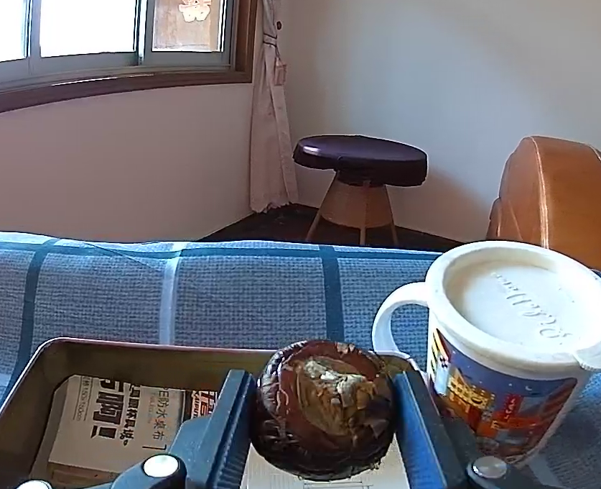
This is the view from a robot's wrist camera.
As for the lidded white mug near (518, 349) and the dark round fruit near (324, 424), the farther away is the lidded white mug.
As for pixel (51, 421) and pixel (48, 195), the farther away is pixel (48, 195).
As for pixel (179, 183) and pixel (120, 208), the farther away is pixel (179, 183).
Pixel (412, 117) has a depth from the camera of 222 cm.
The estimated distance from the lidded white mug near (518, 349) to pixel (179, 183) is 189 cm.
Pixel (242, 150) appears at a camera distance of 226 cm.
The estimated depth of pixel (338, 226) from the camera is 203 cm.
